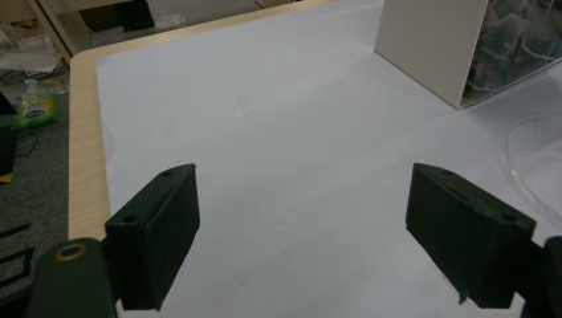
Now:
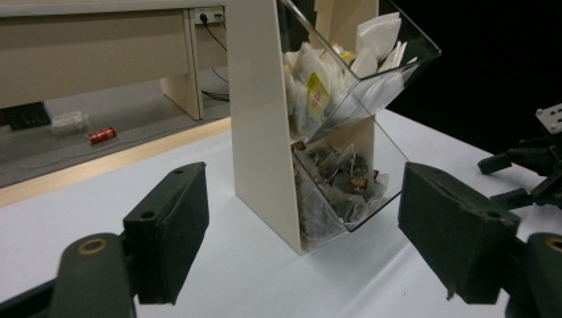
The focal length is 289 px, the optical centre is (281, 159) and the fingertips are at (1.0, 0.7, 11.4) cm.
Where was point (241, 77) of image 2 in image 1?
out of view
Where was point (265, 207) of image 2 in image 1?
[418, 57]
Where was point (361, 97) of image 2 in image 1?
out of view
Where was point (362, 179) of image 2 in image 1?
out of view
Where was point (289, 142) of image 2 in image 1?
out of view
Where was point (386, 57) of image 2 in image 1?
out of view
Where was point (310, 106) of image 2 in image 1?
out of view
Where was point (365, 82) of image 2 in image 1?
out of view
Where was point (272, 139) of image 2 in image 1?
out of view
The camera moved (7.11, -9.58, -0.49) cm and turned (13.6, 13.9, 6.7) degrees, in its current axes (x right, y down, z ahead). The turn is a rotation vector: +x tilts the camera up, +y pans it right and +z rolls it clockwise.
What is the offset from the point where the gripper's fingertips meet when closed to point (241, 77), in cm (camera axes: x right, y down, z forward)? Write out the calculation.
Match in image 1: out of view, so can't triangulate
Depth by eye ≈ 27.1 cm
Right of the camera = (x - centre x) × depth / focal length = (241 - 281) × 27.1 / 289 = -3.8 cm
Down from the camera = (y - centre y) × depth / focal length = (77 - 159) × 27.1 / 289 = -7.7 cm
Offset = (right, down, depth) - fingertips = (-3.8, -7.7, 27.1) - (1.0, 0.7, 11.4) = (-4.8, -8.4, 15.7) cm
If I closed now, would that point be between the fingertips? no
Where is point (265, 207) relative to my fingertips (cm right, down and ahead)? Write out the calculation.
Match in image 1: (418, 57)
Lens distortion: small
Corrected for the turn = (418, 57) rotated by (-13.6, -13.9, -6.7) degrees = (327, 125)
Shift in y = 125 - 207 = -82 px
Pixels from centre = 125 - 159 = -34 px
Depth = (focal length × move down - pixels from centre × move ahead) / shift = (289 × (-9.58) - (-34) × (-0.49)) / (-82) = (-2768.62 - 16.66) / (-82) = -2785.28 / (-82) = 34.0 cm
Right of the camera = (x - centre x) × depth / focal length = (265 - 281) × 34.0 / 289 = -1.9 cm
Down from the camera = (y - centre y) × depth / focal length = (207 - 159) × 34.0 / 289 = 5.6 cm
Offset = (right, down, depth) - fingertips = (-1.9, 5.6, 34.0) - (1.0, 0.7, 11.4) = (-2.9, 4.9, 22.6) cm
If I closed now, would that point be between the fingertips? no
